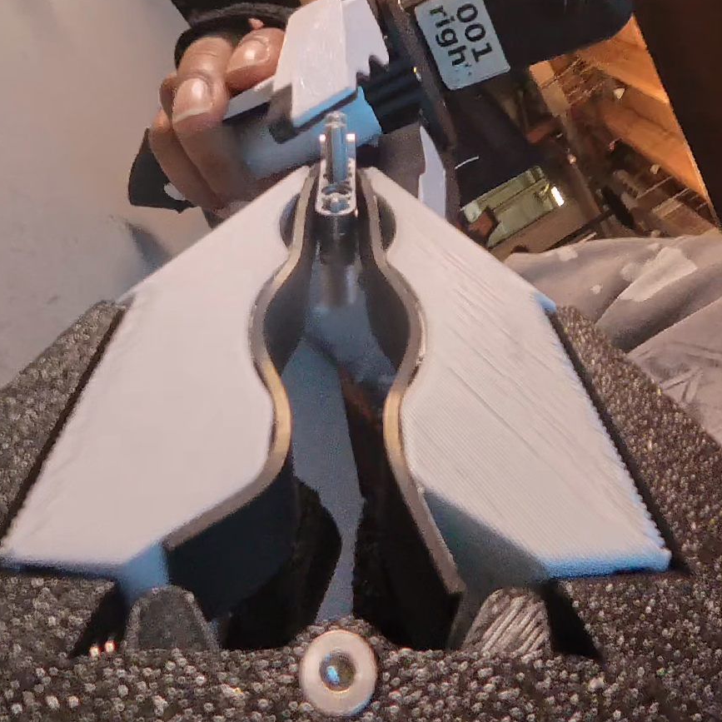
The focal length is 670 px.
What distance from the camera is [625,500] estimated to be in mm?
74

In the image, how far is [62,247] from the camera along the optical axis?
23.4 centimetres

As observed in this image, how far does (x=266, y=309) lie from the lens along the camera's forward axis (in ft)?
0.309

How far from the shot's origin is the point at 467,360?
8.9cm

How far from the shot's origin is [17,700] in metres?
0.056

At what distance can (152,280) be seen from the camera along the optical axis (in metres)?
0.099

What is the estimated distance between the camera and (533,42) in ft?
0.824
